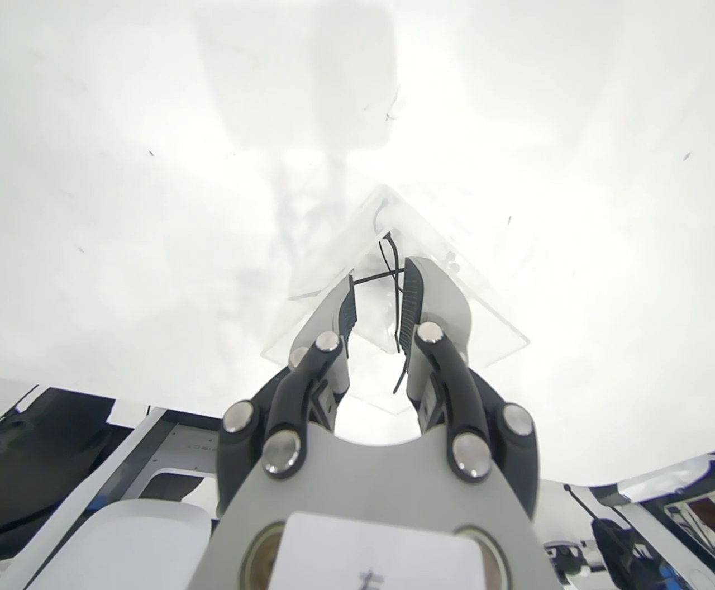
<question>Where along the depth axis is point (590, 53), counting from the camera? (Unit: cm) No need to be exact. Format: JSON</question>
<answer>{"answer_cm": 9}</answer>
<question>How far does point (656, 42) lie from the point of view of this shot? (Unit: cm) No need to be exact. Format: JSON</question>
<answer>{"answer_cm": 9}</answer>
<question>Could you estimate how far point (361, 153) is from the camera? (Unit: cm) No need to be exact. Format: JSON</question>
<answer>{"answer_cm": 11}</answer>
